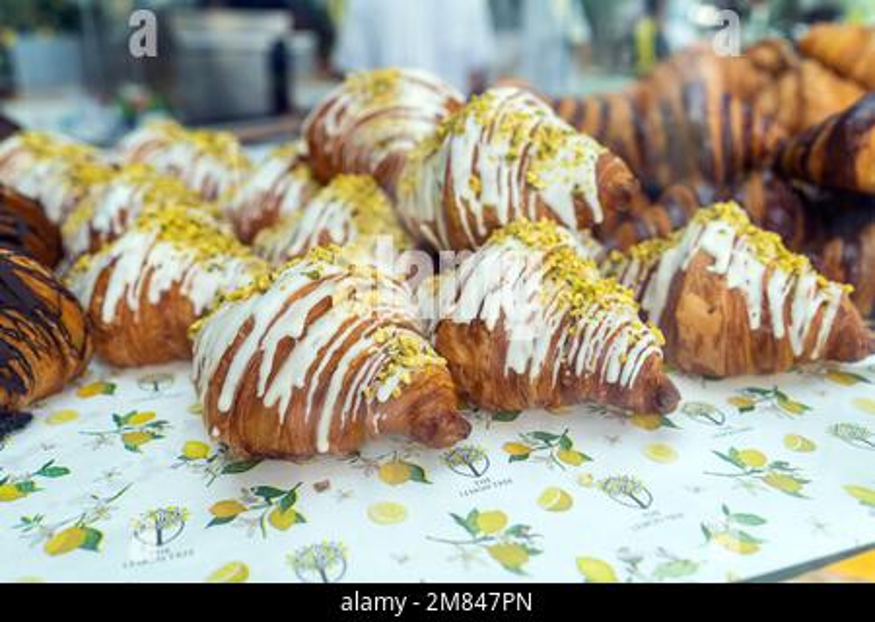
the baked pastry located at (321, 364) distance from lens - 49.2 cm
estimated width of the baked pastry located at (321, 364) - 9.0 cm
